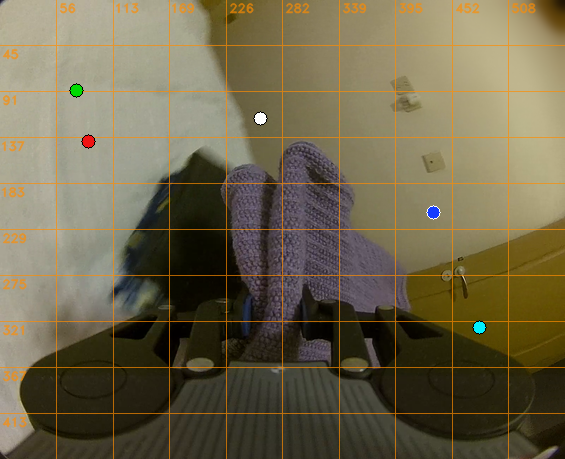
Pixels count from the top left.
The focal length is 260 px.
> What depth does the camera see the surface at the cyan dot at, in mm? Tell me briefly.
807 mm from the camera.
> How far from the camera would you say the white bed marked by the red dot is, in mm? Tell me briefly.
Approximately 273 mm.
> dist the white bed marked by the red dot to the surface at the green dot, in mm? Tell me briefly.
Roughly 94 mm in a straight line.
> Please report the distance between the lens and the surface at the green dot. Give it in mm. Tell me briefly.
260 mm from the camera.
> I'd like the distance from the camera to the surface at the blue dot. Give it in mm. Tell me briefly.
Roughly 1050 mm.
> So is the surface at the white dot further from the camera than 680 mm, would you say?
Yes.
